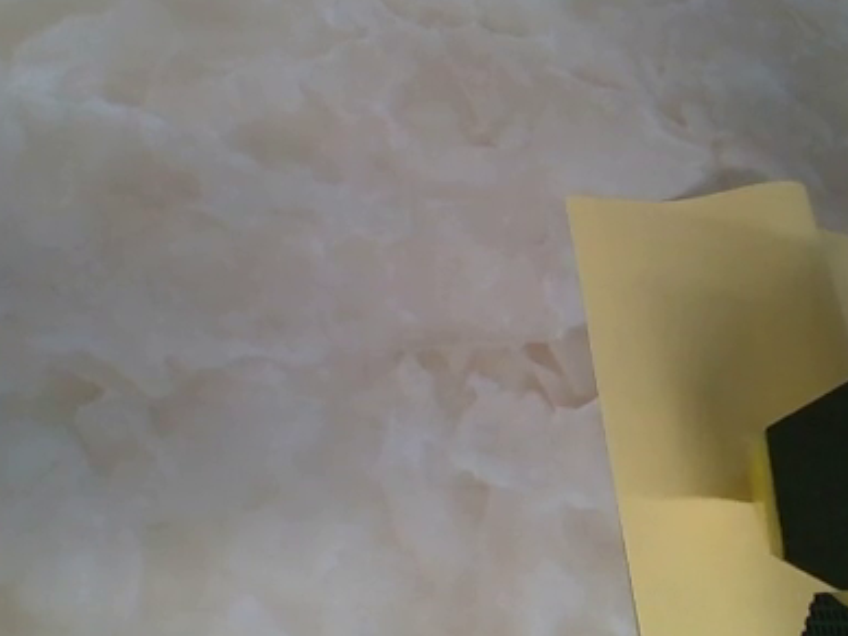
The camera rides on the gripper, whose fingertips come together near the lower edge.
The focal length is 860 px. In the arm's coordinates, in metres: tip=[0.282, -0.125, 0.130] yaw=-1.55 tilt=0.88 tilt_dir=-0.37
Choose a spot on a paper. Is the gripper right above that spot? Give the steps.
Paper: pixel (728, 313)
Where the gripper would land: (155, 622)
Error right in the picture ≈ 0.184 m
Error up in the picture ≈ 0.101 m
Picture right, in the arm's axes = (cos(yaw), sin(yaw)) = (cos(-1.55), sin(-1.55)) = (0.021, -1.000)
Picture up, in the arm's axes = (-sin(yaw), cos(yaw)) = (1.000, 0.021)
Move = error right * picture right + error up * picture up = 0.184 * (0.021, -1.000) + 0.101 * (1.000, 0.021) = (0.105, -0.182) m
Goal = tip + move = (0.282, -0.125) + (0.105, -0.182) = (0.387, -0.307) m
Length of the move = sqrt(0.105^2 + (-0.182)^2) = 0.210 m
Lined up (within 0.02 m)? 0.210 >= 0.02, so no
